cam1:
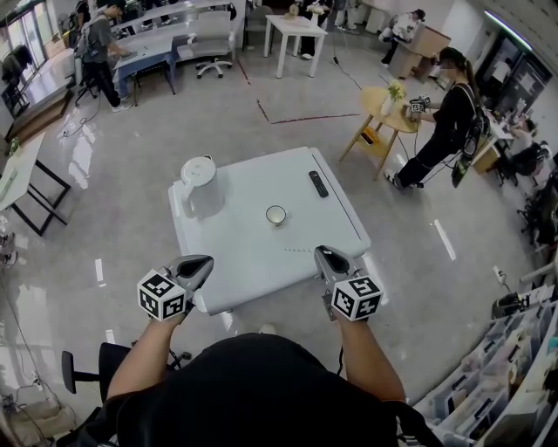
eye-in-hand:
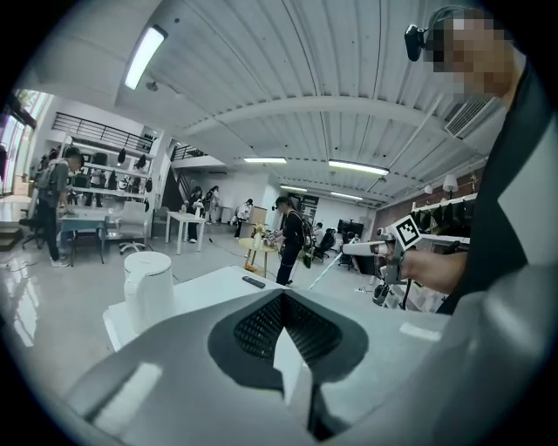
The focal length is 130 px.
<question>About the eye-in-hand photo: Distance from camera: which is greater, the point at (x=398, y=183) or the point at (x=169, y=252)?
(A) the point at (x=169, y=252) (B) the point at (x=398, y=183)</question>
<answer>B</answer>
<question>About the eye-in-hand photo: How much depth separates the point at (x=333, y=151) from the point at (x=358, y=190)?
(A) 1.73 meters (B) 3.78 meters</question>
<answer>A</answer>
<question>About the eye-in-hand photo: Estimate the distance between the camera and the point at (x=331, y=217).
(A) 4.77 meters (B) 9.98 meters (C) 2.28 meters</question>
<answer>A</answer>
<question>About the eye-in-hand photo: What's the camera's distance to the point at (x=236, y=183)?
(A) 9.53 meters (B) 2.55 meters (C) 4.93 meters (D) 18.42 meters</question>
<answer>C</answer>
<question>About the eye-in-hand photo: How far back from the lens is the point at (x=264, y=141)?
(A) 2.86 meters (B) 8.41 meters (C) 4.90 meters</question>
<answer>A</answer>
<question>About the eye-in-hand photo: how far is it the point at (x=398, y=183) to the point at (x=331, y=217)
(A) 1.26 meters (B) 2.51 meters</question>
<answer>B</answer>
